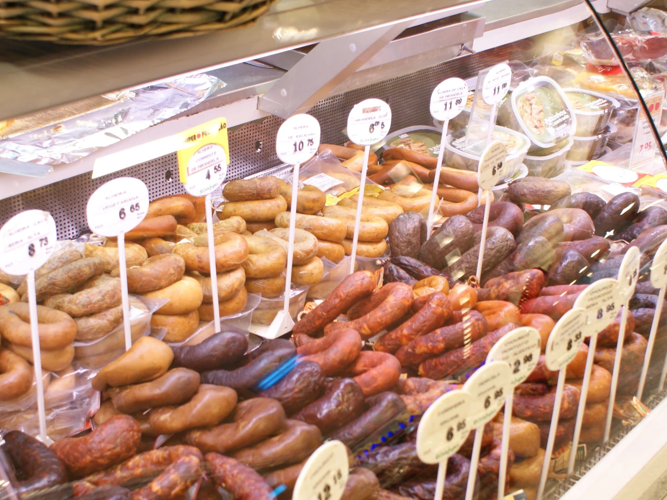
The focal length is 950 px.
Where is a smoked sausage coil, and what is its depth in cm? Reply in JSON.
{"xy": [337, 303], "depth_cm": 120.2}
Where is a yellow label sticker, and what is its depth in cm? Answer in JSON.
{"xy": [201, 140], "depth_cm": 110.8}
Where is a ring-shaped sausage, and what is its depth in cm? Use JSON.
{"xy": [47, 325], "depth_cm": 108.5}
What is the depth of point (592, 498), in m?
1.18
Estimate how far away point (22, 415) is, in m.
1.09
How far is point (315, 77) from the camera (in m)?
1.36
